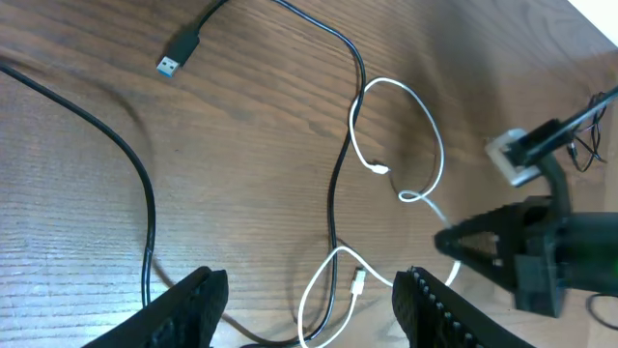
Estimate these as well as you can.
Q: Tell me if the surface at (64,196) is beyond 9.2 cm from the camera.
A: Yes.
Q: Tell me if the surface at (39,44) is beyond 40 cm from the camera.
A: No.
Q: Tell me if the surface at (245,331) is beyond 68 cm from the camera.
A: No.
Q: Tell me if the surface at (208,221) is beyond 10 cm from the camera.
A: Yes.
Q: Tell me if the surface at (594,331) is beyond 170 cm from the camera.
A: No.
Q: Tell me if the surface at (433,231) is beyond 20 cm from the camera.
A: Yes.
